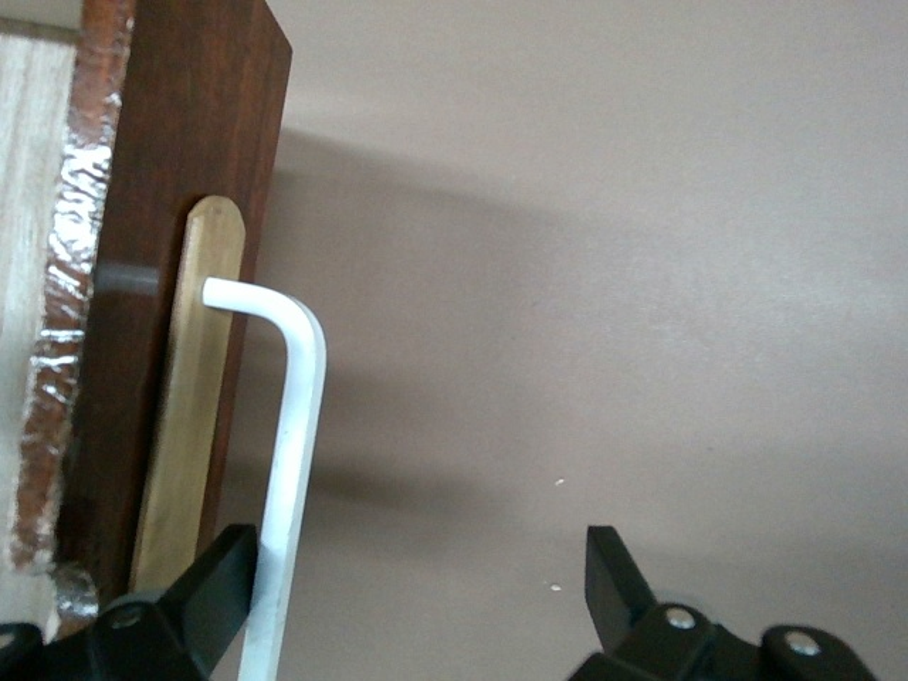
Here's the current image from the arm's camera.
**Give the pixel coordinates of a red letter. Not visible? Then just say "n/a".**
n/a

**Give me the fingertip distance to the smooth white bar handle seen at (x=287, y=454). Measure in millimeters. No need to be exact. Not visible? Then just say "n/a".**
55 mm.

